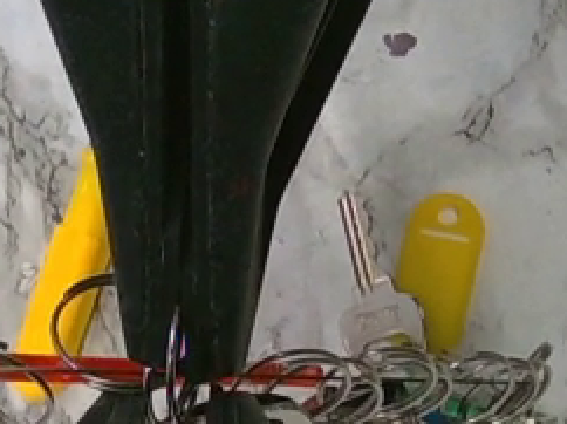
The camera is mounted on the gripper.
**Question:** Is the width of the yellow tag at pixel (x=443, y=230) larger than 1 cm? Return a boolean.
**Answer:** True

**Question:** The camera is staying still. Which way should the yellow tag move so it's centred from side to side in the photo?
**Answer:** left

